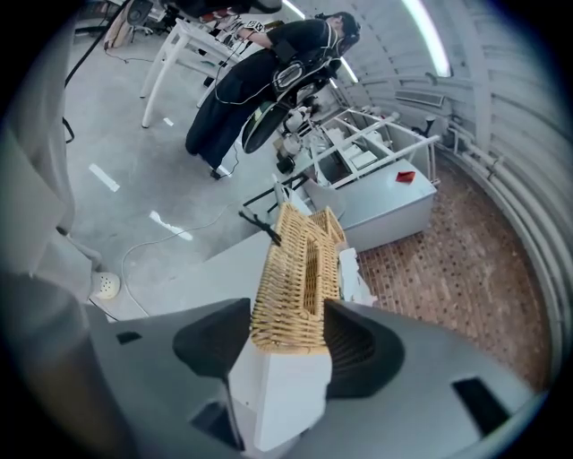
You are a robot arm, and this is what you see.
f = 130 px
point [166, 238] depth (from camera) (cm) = 66
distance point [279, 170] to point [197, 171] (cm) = 153
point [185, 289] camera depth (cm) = 63
